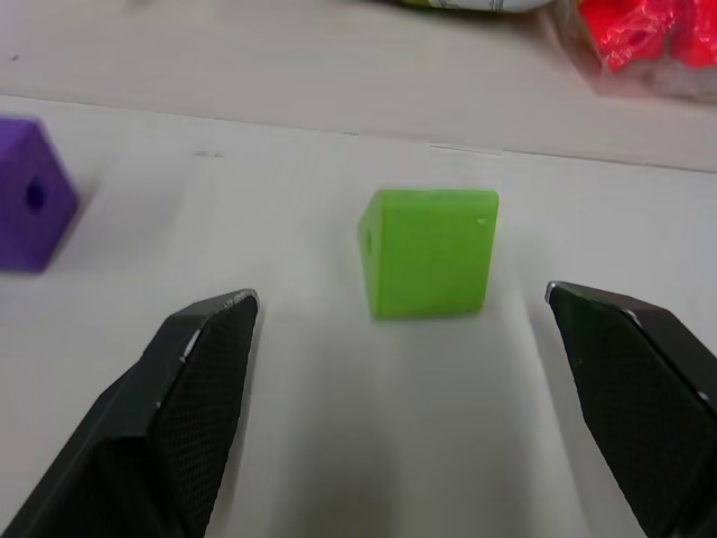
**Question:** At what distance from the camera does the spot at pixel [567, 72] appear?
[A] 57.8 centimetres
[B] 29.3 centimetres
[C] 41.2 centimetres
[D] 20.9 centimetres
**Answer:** D

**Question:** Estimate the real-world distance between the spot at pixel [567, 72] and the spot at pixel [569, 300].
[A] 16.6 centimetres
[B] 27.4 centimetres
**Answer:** A

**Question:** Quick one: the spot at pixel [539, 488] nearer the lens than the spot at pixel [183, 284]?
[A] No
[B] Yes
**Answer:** B

